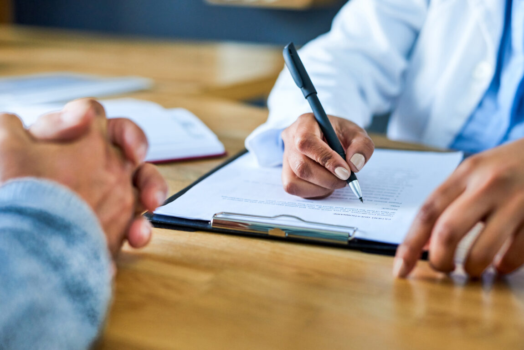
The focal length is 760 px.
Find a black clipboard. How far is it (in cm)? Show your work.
Pixel: (207, 225)
Edge pixels: (144, 214), (394, 250)
Apparent size = √((394 - 144)² + (250 - 214)²) = 253 px
Physical size ≈ 20.3 cm
Distance from the camera = focal length · physical size / apparent size = 760 · 20.3 / 253 = 61.0 cm
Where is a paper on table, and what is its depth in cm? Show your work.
Pixel: (341, 208)
Edge pixels: (154, 212), (454, 168)
Apparent size = √((454 - 154)² + (212 - 168)²) = 303 px
Physical size ≈ 26.6 cm
Distance from the camera = focal length · physical size / apparent size = 760 · 26.6 / 303 = 66.7 cm
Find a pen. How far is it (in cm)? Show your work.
Pixel: (316, 108)
Edge pixels: (286, 45), (362, 201)
Apparent size = √((362 - 286)² + (201 - 45)²) = 174 px
Physical size ≈ 16.5 cm
Distance from the camera = focal length · physical size / apparent size = 760 · 16.5 / 174 = 72.1 cm
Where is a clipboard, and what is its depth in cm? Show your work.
Pixel: (270, 225)
Edge pixels: (144, 214), (396, 246)
Apparent size = √((396 - 144)² + (246 - 214)²) = 254 px
Physical size ≈ 20.0 cm
Distance from the camera = focal length · physical size / apparent size = 760 · 20.0 / 254 = 59.8 cm
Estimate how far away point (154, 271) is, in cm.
55.8
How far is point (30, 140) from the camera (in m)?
0.530
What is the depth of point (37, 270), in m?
0.474
